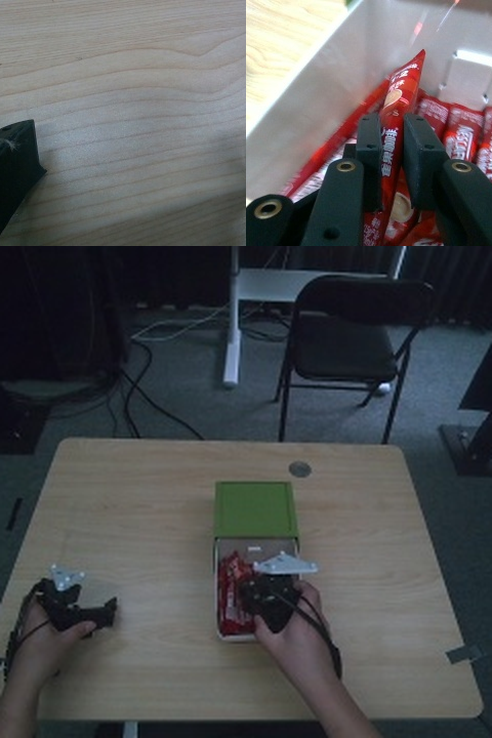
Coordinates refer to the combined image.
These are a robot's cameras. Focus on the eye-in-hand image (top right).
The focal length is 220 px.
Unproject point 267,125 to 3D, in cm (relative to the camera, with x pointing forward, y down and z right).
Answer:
(9.3, 0.1, -4.3)

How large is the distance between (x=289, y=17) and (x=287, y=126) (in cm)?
29.2

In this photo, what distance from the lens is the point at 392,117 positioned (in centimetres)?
10.2

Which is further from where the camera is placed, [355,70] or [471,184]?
[355,70]

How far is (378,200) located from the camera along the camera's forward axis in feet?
0.256

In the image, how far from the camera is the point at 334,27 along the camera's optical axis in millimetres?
111

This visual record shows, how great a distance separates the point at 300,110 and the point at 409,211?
0.067m

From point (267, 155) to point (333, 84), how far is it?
0.051 meters

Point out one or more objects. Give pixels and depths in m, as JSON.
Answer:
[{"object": "white box", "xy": [306, 96], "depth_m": 0.108}]

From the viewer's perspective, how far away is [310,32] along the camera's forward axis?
12.08 inches

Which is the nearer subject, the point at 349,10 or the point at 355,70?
the point at 349,10

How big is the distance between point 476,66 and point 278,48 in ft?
0.839

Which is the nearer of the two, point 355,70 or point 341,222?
point 341,222

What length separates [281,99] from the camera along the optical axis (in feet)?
0.312

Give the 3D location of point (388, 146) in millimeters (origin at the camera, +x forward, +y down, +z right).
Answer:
(94, 10, 8)

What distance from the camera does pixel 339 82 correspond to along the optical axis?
0.129 meters

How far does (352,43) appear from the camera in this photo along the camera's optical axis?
126mm

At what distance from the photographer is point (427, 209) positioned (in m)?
0.079
